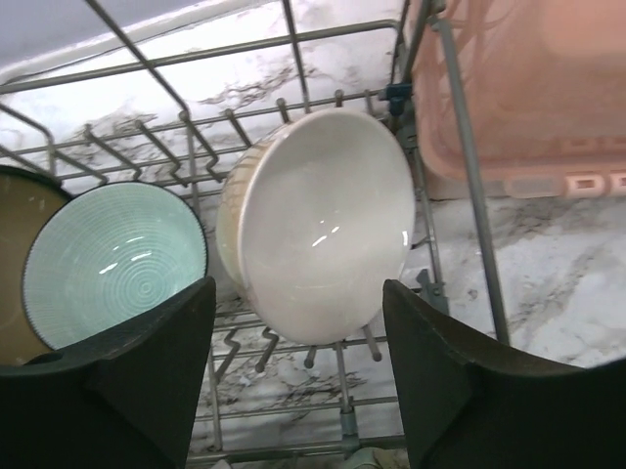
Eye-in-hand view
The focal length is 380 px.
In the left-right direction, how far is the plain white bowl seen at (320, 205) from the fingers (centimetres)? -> right 0.9
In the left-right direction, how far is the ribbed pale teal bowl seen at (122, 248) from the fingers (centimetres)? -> left 13.0
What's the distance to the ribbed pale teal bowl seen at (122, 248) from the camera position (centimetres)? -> 26.9
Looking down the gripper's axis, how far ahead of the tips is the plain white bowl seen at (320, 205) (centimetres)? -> 7.8
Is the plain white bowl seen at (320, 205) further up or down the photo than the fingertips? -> up
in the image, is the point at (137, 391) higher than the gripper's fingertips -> no
